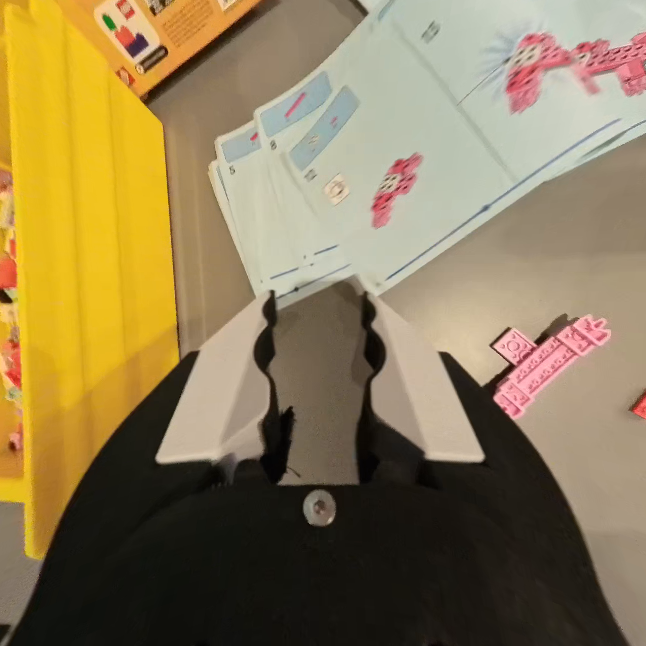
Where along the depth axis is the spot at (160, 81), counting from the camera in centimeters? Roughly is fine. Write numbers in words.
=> Twenty-three centimetres.
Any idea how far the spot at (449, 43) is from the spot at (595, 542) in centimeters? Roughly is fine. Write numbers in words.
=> Twenty-eight centimetres.
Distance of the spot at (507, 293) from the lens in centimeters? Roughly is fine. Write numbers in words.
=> Sixteen centimetres.
